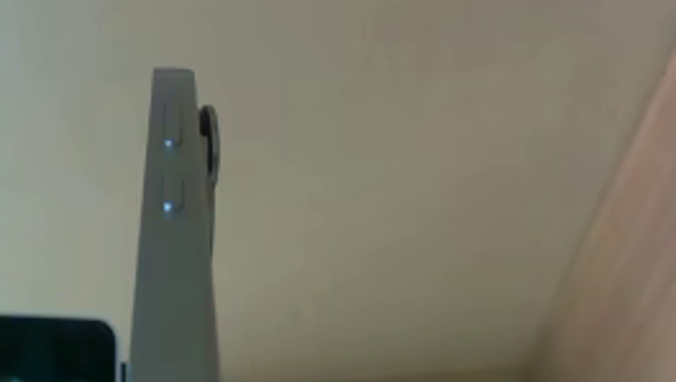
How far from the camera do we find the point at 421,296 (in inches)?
31.62

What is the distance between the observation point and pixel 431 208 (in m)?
0.69

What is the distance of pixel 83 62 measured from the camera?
0.51 meters

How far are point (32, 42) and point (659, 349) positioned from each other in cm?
48.8

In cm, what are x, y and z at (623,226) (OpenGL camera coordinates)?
(21.5, -3.1, -70.1)

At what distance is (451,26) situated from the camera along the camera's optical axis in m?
0.54

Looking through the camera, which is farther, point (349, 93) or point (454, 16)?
point (349, 93)

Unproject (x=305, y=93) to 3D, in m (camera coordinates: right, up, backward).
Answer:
(-0.024, 0.063, -0.563)

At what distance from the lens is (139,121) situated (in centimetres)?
55.9

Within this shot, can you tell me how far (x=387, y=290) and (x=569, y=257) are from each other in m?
0.16

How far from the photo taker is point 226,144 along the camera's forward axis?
1.941ft

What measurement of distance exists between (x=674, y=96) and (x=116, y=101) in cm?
36.3

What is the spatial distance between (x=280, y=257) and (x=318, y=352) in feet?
0.62

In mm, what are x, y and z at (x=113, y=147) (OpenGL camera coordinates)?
(-158, 32, -576)

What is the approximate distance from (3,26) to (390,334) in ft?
1.68

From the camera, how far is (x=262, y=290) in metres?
0.76

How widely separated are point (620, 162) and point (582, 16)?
0.16m

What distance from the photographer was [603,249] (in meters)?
0.75

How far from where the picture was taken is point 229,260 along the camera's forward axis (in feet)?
2.33
